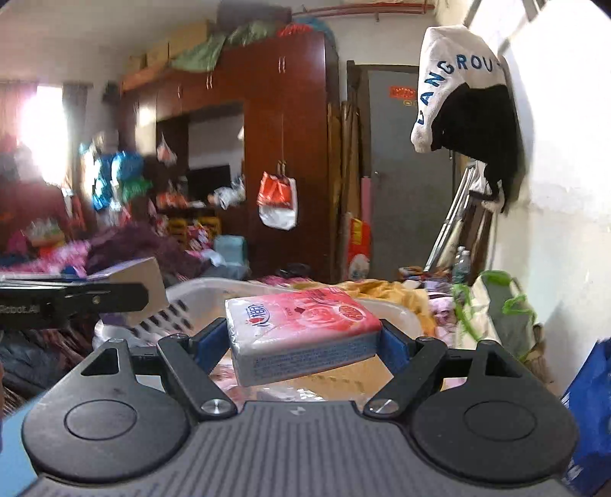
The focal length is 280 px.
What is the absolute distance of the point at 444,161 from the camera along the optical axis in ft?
7.271

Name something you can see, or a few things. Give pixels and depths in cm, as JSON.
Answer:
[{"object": "basket", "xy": [191, 293], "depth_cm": 34.4}, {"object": "brown wardrobe", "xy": [290, 126], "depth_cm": 223.0}, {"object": "pink tissue pack", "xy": [302, 329], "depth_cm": 12.0}]

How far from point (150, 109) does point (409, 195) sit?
2942 millimetres

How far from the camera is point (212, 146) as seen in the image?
2982 millimetres

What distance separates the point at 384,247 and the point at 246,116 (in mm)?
1737

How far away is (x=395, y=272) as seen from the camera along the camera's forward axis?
2533mm

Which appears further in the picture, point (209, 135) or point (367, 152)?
point (209, 135)

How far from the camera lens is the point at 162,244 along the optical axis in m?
1.412

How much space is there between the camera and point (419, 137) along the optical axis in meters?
0.946

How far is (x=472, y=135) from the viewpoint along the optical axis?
0.885m

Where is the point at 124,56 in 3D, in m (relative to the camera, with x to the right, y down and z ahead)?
(-2.472, -2.760, 2.640)

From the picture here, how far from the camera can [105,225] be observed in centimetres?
267.9

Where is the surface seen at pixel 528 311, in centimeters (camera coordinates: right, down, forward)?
(54.1, 13.4, 51.2)

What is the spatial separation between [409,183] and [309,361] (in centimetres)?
252.1

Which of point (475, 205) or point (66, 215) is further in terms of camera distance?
point (66, 215)

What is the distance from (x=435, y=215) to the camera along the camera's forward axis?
234.3cm

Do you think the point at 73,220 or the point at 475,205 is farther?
the point at 73,220

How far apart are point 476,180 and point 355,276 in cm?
154.1
